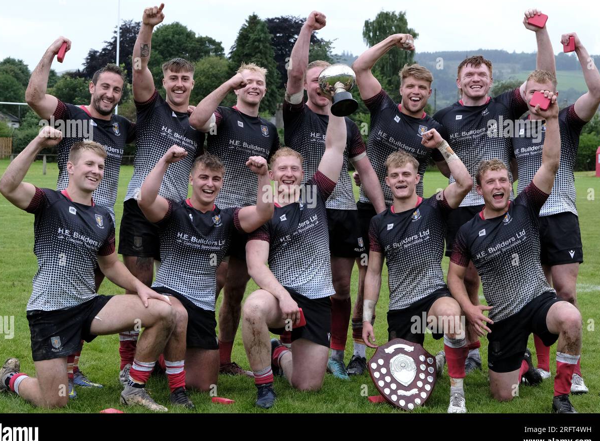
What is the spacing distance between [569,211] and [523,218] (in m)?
0.79

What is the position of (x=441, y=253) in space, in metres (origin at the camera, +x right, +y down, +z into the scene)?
(1.19, 0.28, 5.71)

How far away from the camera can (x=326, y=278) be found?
5.87 m

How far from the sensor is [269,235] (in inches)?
224

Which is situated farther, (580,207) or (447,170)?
(580,207)

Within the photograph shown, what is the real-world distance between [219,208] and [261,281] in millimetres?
869

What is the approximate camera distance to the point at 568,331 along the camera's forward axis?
16.3ft

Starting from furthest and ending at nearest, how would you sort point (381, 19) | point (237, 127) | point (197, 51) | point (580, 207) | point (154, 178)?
point (197, 51) → point (381, 19) → point (580, 207) → point (237, 127) → point (154, 178)

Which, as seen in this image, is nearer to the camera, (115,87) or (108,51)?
(115,87)

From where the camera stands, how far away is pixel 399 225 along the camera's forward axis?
569 cm

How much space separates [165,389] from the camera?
5.52m

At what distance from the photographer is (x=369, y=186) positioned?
628 cm

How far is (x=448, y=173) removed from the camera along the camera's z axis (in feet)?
21.0

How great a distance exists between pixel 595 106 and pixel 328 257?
2.61 m

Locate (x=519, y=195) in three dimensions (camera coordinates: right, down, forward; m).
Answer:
(1.79, -0.21, 5.52)

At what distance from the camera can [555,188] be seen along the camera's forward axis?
5965mm

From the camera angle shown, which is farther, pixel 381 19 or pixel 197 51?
pixel 197 51

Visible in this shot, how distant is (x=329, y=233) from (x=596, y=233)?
1107 centimetres

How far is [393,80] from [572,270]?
168ft

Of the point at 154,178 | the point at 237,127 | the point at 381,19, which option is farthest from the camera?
the point at 381,19

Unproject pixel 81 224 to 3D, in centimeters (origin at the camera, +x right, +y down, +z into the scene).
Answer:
(-165, 3, 508)

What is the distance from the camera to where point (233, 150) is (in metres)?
6.07

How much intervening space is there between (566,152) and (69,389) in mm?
4652
